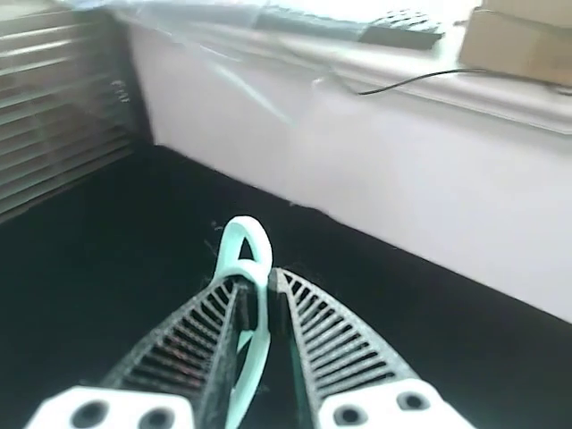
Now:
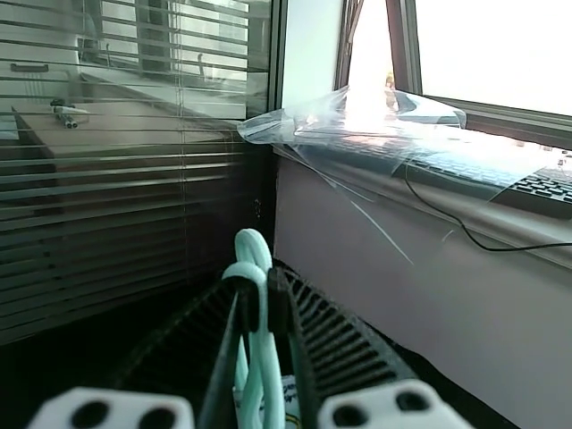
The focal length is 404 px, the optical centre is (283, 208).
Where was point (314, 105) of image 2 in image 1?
out of view
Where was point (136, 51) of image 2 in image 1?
out of view
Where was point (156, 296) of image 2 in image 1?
[32, 212]
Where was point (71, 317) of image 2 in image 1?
out of view
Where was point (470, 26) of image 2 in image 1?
out of view
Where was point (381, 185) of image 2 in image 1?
[245, 41]
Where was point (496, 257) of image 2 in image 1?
[366, 101]
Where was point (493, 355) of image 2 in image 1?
[374, 193]
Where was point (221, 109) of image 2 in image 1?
out of view
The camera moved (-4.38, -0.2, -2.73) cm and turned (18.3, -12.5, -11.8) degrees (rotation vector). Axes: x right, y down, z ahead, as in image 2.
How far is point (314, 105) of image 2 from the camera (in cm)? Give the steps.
In image 1: out of view, so can't triangulate
Depth by eye ≈ 73.6 cm
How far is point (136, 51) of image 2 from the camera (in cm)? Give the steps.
In image 1: out of view, so can't triangulate
Depth by eye ≈ 59.6 cm
